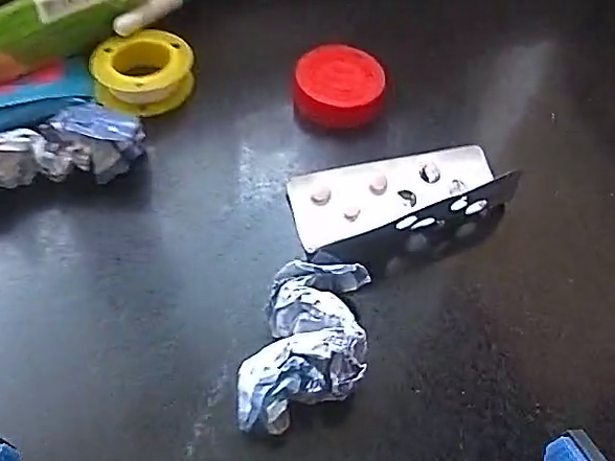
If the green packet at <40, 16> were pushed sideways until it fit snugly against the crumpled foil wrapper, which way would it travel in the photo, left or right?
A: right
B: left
A: right
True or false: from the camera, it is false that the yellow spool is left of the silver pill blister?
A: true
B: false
B: false
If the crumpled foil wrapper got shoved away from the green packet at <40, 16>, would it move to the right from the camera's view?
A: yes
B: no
A: yes
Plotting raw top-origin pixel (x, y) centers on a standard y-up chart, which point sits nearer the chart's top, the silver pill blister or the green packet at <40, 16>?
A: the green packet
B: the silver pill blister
B: the silver pill blister
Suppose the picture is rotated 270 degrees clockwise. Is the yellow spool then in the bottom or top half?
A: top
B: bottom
B: bottom
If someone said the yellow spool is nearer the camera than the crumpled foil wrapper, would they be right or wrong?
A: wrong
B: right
A: wrong
